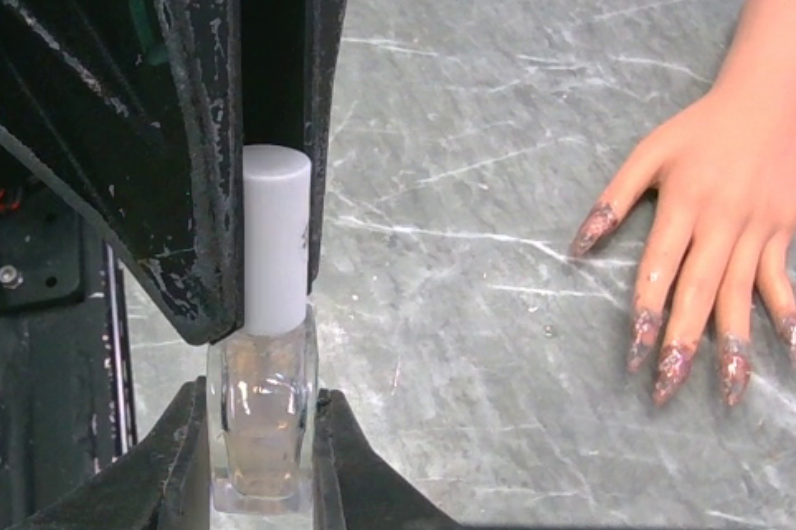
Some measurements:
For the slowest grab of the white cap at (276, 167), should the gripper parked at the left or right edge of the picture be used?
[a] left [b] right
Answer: b
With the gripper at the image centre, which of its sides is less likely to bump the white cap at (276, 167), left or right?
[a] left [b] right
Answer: b
